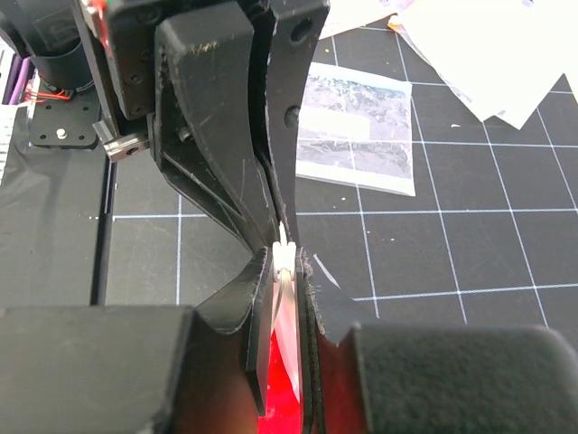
Q: distance from camera to pixel (241, 212) in cm?
A: 14.5
Q: What is the depth value of pixel (349, 101) in cm?
A: 49.3
Q: Next: pixel (133, 206) or pixel (525, 214), which is closer to the camera?
A: pixel (133, 206)
Q: How far is pixel (493, 112) from me, looking through this camera in cm?
A: 52.4
Q: what's the gap in depth from pixel (38, 167) to pixel (528, 219)
Measure in cm.
A: 8.5
